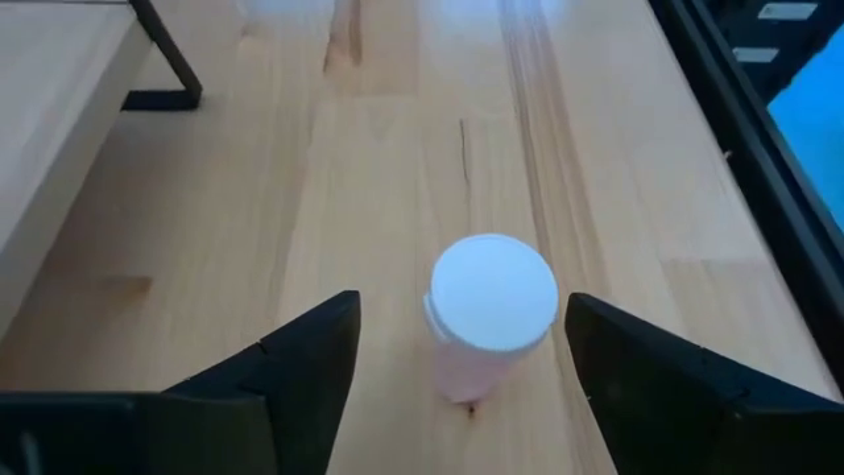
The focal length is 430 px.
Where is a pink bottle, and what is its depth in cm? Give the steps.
Position in the image: (493, 297)
Endpoints: (434, 267), (522, 355)
Apparent size = √((522 - 434)² + (355 - 267)²) = 124 px
Physical size ≈ 2.5 cm
Depth = focal length · physical size / apparent size = 430 · 2.5 / 124 = 8.7 cm
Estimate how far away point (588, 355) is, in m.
0.09
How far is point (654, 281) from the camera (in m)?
0.16
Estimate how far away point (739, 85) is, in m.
0.22
